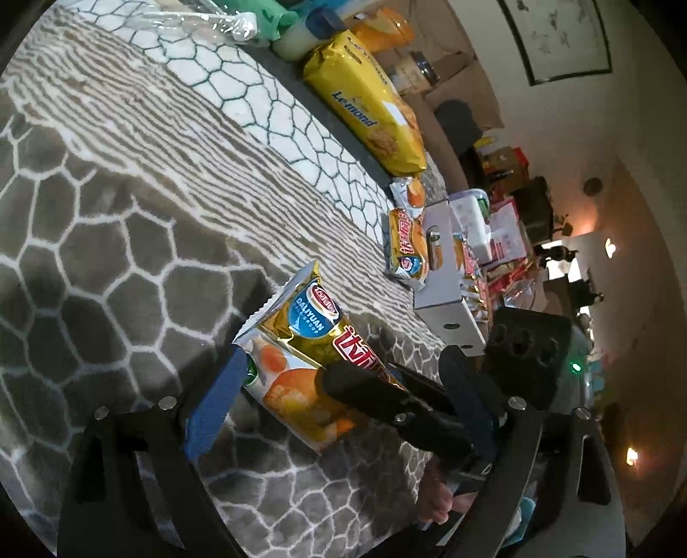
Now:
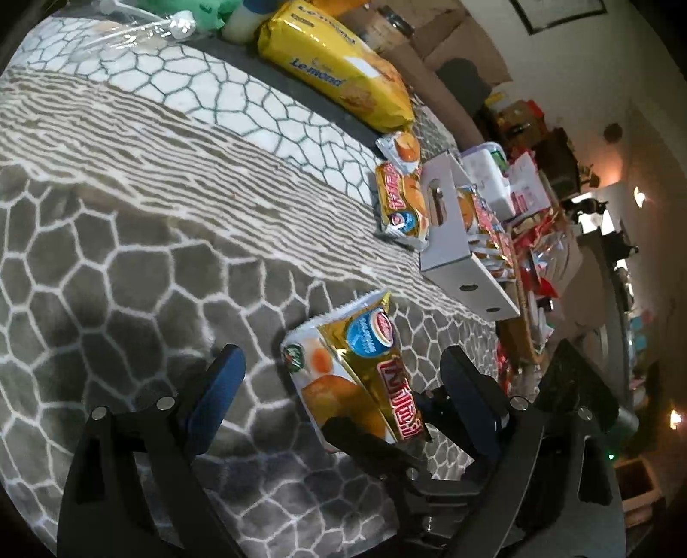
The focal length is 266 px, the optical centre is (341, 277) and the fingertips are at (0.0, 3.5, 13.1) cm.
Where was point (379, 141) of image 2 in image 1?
[393, 184]
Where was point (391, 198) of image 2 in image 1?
[402, 242]
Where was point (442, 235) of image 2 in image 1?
[437, 279]
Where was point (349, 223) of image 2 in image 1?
[367, 261]
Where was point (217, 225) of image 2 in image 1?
[270, 253]
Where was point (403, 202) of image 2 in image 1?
[412, 248]
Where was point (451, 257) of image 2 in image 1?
[444, 300]
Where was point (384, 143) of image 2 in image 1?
[397, 187]
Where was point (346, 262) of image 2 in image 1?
[363, 297]
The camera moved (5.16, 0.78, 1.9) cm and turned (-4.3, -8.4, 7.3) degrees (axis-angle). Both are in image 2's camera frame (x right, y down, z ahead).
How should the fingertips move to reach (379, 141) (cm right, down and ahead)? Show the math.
Same point in image 1: (393, 184)
Lens distortion: noticeable, but triangulation still works here
Without the rotation = (393, 184) rotated by (4.3, 8.4, -7.3) degrees = (423, 148)
Parallax in x = 423 − 379 = 44 px
Pixels from centre = 423 − 341 = 82 px
Depth = (focal length × move right − pixels from centre × move ahead) ÷ parallax = (266 × 5.16 − 82 × 1.9) ÷ 44 = (1372.56 − 155.8) ÷ 44 = 1216.76 ÷ 44 = 27.7 cm
Right of the camera ≈ 4.4 cm
Down from the camera ≈ -15.8 cm
Offset = (right, down, depth) − fingertips = (4.4, -15.8, 27.7) − (0.0, 3.5, 13.1) = (4.4, -19.3, 14.6) cm
Between the fingers? no
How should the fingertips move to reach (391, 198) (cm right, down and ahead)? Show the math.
Same point in image 1: (402, 242)
Lens distortion: small
Without the rotation = (402, 242) rotated by (4.3, 8.4, -7.3) degrees = (439, 209)
Parallax in x = 439 − 391 = 48 px
Pixels from centre = 439 − 341 = 98 px
Depth = (focal length × move right − pixels from centre × move ahead) ÷ parallax = (266 × 5.16 − 98 × 1.9) ÷ 48 = (1372.56 − 186.2) ÷ 48 = 1186.36 ÷ 48 = 24.7 cm
Right of the camera ≈ 4.8 cm
Down from the camera ≈ -7.6 cm
Offset = (right, down, depth) − fingertips = (4.8, -7.6, 24.7) − (0.0, 3.5, 13.1) = (4.8, -11.1, 11.6) cm
Between the fingers? no
